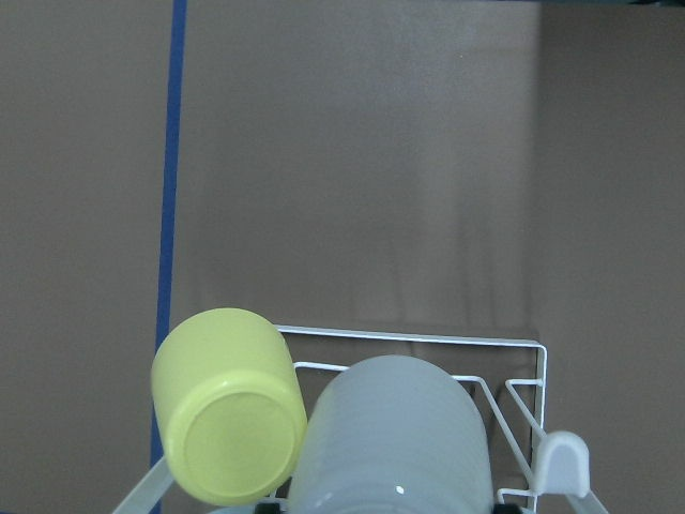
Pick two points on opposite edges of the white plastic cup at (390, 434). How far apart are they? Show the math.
Actual size ≈ 6.4 cm
Opposite edges: (306, 434), (485, 434)
Apparent size = 485 − 306 = 179 px
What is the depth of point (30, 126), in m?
0.37
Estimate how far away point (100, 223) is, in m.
0.37
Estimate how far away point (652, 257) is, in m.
0.34
